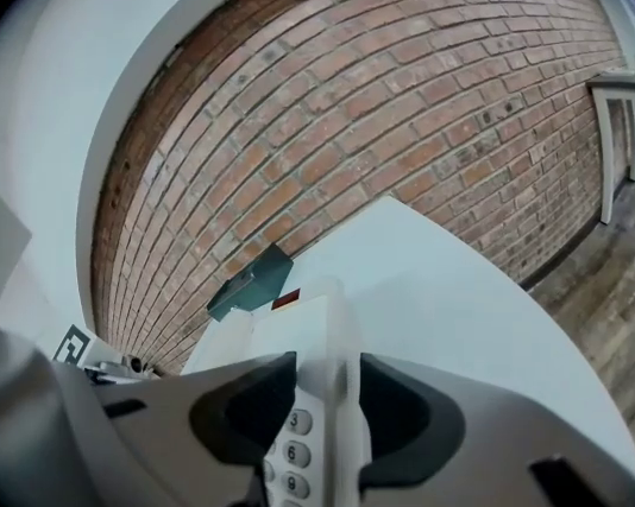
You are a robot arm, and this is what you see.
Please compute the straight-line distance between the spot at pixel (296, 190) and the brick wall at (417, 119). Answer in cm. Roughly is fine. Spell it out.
Thirty-five centimetres

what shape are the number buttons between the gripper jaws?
They look round or slightly oval.

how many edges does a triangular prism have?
A triangular prism has nine edges.

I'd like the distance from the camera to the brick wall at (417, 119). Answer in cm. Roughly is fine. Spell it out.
Thirty-five centimetres

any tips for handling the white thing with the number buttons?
Grip gently, avoid pressing the buttons.

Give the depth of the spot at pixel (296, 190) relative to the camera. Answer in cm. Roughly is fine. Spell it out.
Forty-five centimetres

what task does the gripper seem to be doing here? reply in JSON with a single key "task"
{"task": "gripping or moving a white device with numbered buttons"}

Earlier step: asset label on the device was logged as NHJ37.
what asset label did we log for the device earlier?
The asset label was logged as NHJ37.

